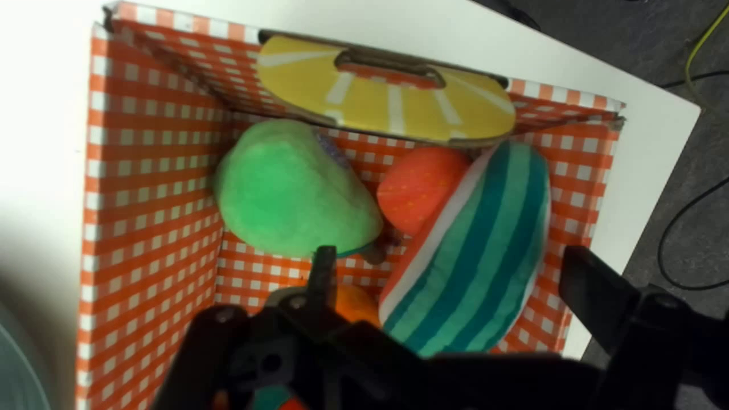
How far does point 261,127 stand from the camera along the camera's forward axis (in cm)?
18.9

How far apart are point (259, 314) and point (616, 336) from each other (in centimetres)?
10.6

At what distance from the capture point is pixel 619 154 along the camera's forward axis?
0.258m

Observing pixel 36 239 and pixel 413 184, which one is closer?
pixel 413 184

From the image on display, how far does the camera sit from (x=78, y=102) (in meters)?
0.222

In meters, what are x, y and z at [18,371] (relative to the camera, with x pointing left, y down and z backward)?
(0.193, 0.092, -0.232)

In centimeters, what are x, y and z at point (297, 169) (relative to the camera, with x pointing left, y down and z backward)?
(2.9, -1.5, -17.5)

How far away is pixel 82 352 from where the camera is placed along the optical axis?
14.4 centimetres

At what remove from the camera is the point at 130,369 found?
0.559ft

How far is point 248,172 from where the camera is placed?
176 mm

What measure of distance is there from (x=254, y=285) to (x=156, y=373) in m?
0.071

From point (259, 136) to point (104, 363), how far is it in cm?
10.5

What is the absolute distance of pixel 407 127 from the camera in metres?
0.114

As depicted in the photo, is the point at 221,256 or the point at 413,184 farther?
the point at 221,256

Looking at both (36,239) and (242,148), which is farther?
(36,239)

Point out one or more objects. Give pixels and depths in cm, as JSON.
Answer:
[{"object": "green plushie", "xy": [290, 188], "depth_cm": 17.5}, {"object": "watermelon plushie", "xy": [472, 256], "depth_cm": 15.8}, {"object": "box", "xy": [136, 188], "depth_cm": 15.4}]

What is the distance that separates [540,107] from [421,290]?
3.36 inches

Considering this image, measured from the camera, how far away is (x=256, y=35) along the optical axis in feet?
0.434
